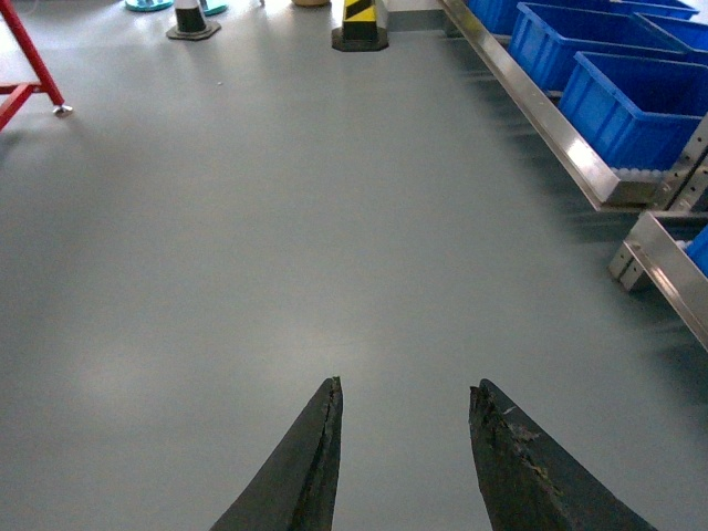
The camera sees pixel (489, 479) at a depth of 9 centimetres.
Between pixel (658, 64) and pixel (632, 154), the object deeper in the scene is pixel (658, 64).
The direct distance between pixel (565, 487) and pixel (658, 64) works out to 174 centimetres.
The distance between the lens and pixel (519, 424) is 8 centimetres.
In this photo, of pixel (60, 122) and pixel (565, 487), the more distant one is pixel (60, 122).
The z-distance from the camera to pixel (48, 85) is 201 centimetres.
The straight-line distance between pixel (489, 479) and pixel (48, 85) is 258 centimetres.
